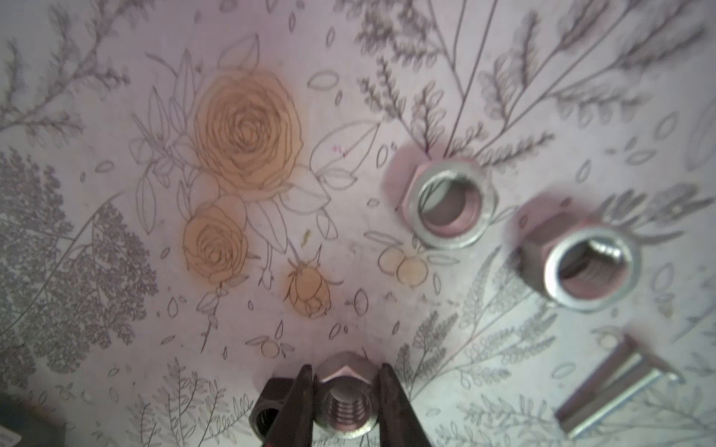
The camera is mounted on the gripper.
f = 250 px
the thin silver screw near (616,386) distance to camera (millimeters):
79
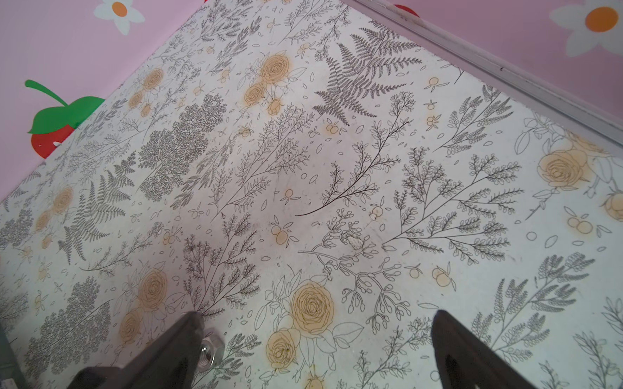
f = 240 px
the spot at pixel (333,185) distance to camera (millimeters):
234
